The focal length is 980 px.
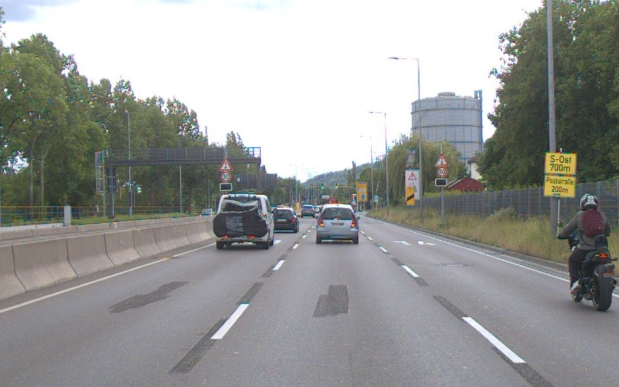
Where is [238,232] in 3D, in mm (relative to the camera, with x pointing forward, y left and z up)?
(32412, 2335, -1236)

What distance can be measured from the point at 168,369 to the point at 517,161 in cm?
5707

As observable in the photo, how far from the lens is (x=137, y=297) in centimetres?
1650

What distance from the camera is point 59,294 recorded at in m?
16.9

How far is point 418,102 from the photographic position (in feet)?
223

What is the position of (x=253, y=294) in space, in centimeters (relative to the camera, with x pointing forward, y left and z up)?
(1712, 97, -167)

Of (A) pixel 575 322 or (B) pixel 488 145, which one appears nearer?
(A) pixel 575 322

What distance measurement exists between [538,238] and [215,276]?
473 inches

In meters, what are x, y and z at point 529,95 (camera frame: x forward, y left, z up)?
(61.79, -14.09, 5.96)

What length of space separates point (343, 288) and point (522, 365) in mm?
9353

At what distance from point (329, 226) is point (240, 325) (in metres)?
26.7

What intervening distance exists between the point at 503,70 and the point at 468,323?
54.6m

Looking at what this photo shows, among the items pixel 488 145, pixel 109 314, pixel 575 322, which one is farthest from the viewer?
pixel 488 145

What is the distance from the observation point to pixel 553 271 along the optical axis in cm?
2314

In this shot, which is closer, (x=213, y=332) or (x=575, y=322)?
(x=213, y=332)

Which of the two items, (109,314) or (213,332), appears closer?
(213,332)

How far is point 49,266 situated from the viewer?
18.8 m

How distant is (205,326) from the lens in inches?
492

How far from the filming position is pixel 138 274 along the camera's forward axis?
21983mm

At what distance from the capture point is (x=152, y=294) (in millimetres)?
17096

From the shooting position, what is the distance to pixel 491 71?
6549 centimetres

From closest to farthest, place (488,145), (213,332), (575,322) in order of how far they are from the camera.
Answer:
(213,332) → (575,322) → (488,145)

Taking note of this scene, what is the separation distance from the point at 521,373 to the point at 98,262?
49.3 feet
